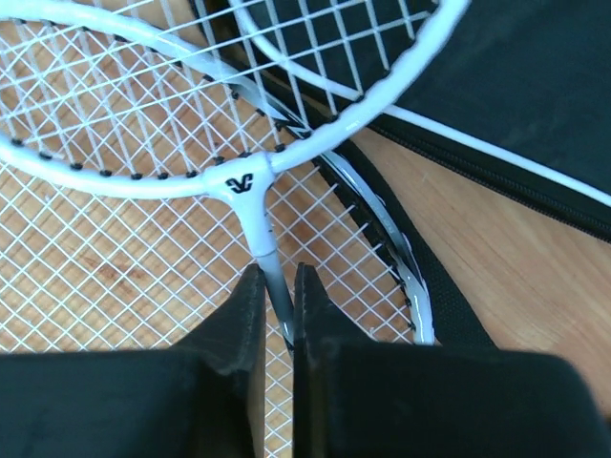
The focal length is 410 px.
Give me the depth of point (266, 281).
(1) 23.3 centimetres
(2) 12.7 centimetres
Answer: 2
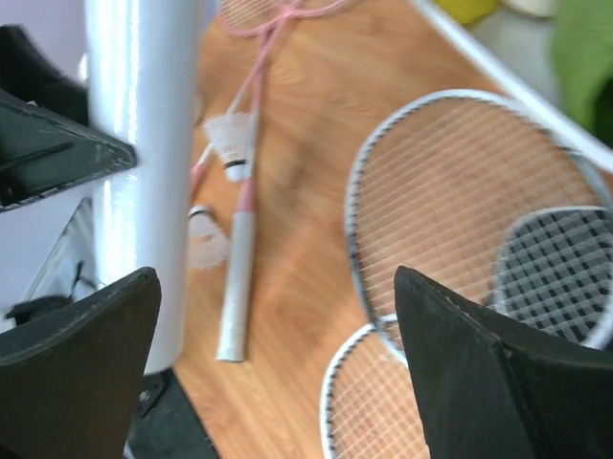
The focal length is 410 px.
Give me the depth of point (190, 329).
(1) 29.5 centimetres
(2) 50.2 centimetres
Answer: 2
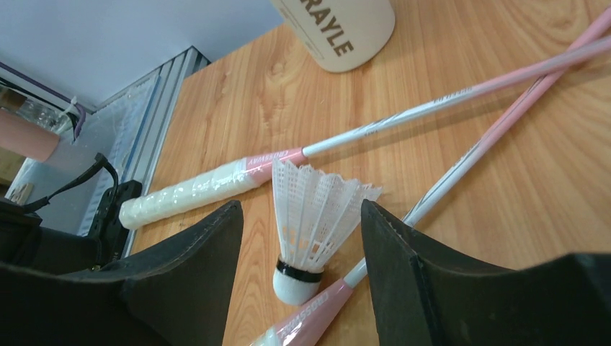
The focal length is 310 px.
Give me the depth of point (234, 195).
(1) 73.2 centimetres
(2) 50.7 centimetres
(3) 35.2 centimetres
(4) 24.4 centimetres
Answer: 4
